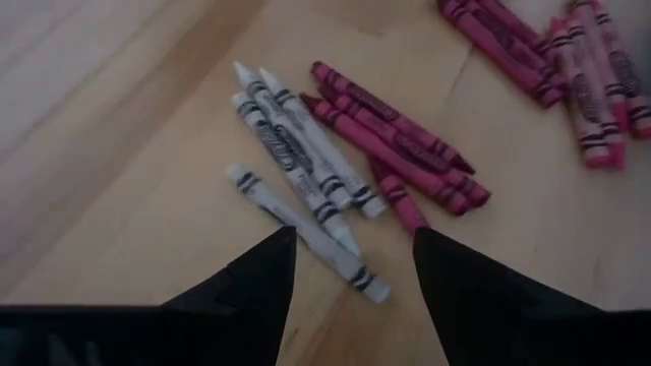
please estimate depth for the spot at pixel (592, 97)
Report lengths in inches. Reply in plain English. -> The distance between the lens and the spot at pixel (592, 97) is 6.3in.
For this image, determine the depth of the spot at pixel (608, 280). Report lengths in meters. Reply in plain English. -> From where the picture was taken, the spot at pixel (608, 280) is about 0.133m away.
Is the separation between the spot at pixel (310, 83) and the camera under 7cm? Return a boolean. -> False
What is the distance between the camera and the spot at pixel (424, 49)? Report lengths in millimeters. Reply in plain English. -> The estimated depth of the spot at pixel (424, 49) from the camera is 177mm.
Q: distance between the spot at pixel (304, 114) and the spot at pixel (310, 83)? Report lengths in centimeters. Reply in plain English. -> The estimated distance from the spot at pixel (310, 83) to the spot at pixel (304, 114) is 2.3cm.
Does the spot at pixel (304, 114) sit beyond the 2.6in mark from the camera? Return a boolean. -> True
